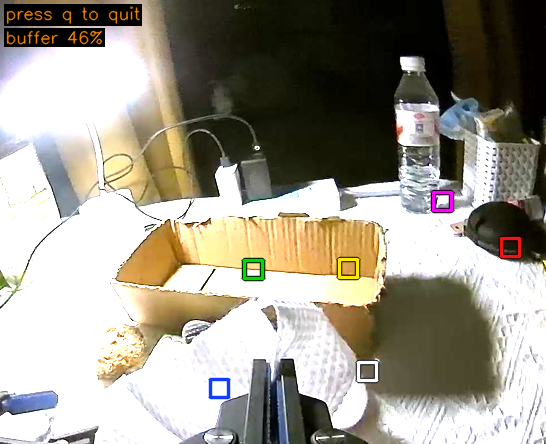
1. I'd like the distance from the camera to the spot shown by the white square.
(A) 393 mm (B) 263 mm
B
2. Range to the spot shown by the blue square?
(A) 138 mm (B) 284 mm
A
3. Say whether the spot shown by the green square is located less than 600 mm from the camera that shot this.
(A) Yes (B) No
A
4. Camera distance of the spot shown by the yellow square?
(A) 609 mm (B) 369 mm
B
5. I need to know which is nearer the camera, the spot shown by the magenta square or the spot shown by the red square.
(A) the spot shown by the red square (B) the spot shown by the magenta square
A
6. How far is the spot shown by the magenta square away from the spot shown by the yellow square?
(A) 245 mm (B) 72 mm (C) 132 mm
A
